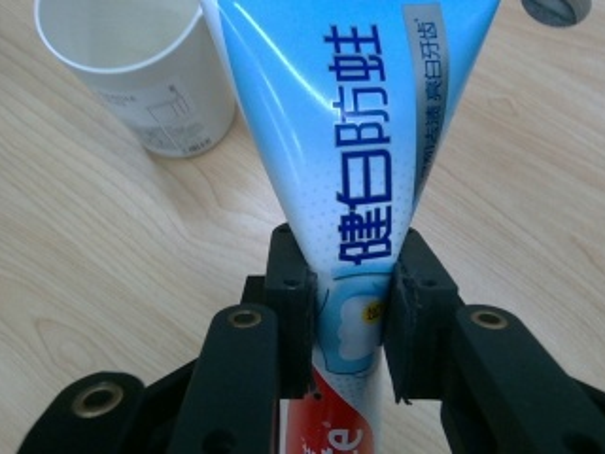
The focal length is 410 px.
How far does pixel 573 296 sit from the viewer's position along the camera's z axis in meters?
0.238

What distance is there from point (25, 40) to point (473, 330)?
1.144ft

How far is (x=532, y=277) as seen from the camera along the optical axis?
241mm

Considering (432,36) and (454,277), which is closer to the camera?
(432,36)

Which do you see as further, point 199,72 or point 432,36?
point 199,72

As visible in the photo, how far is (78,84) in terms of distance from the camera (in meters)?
0.280

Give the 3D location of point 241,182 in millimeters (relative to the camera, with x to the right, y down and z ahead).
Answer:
(-39, -28, 260)

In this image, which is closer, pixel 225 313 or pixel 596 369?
pixel 225 313

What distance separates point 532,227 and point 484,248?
0.033 meters

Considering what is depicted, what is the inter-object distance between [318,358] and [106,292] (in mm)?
193

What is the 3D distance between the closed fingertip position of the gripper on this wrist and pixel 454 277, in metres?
0.154

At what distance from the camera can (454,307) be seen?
0.076m

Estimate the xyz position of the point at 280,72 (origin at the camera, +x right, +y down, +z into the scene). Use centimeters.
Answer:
(-0.4, -2.6, 7.0)

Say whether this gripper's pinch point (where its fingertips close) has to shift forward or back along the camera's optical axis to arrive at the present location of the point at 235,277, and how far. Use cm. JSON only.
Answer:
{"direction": "forward", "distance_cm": 13.3}

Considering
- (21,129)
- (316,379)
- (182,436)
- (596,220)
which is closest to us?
(182,436)

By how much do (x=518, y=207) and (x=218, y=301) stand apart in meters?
0.192

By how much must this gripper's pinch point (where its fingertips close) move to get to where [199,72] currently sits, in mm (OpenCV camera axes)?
(-59, -82, 84)

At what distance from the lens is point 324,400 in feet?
0.314

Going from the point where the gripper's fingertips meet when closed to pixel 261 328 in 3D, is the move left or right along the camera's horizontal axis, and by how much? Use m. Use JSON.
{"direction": "left", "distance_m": 0.017}

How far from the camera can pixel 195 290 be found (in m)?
0.244

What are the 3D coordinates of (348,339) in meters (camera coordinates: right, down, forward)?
(0.010, 0.024, 0.089)

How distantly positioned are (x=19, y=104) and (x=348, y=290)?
294 millimetres

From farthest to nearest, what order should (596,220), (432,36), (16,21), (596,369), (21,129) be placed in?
(16,21) > (21,129) > (596,220) > (596,369) > (432,36)

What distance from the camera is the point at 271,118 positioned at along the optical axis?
7.3cm

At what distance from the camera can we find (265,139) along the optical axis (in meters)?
0.075

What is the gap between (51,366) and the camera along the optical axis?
233 millimetres

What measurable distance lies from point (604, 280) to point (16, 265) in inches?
13.89
